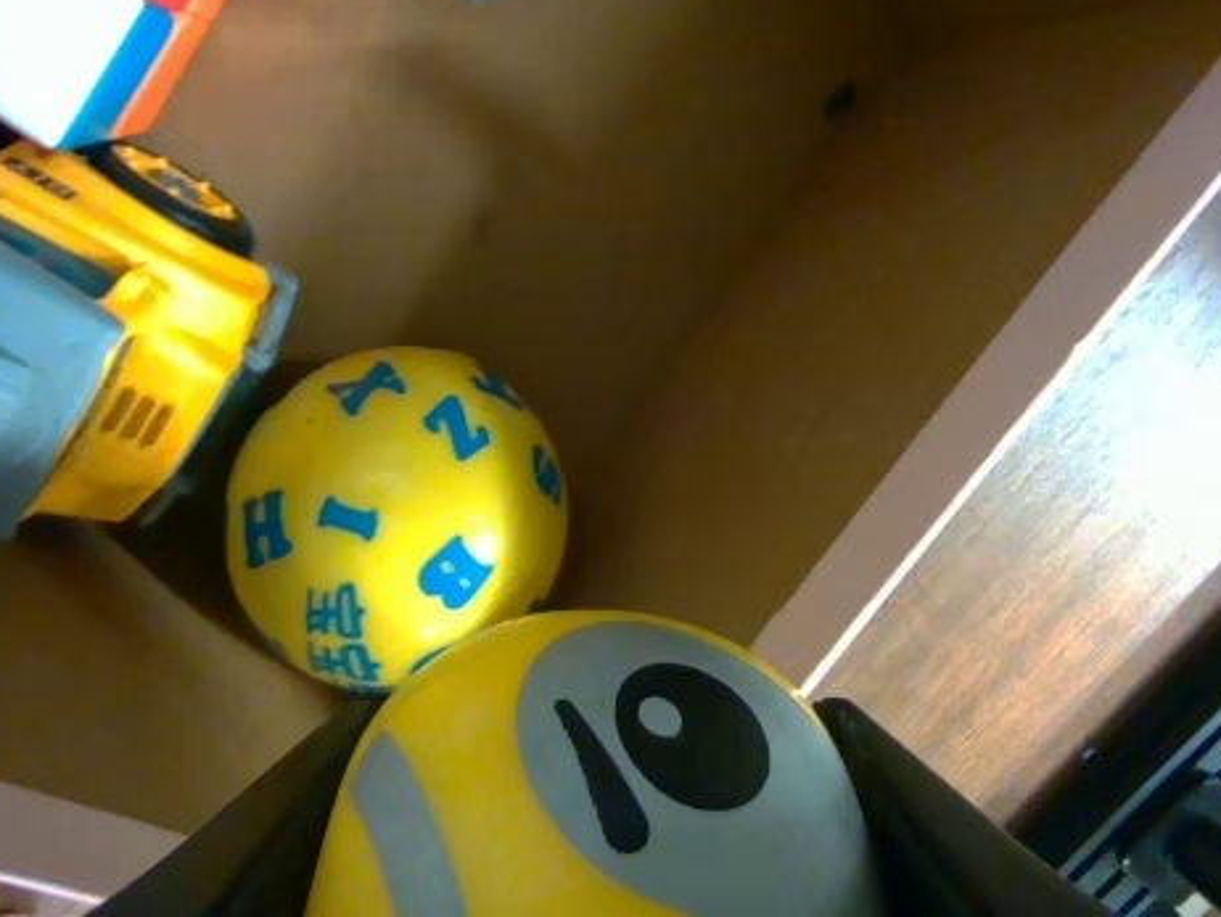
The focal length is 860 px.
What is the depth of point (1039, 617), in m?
0.280
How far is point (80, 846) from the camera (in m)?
0.109
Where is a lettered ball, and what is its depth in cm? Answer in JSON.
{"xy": [400, 490], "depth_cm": 14.0}
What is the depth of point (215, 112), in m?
0.164
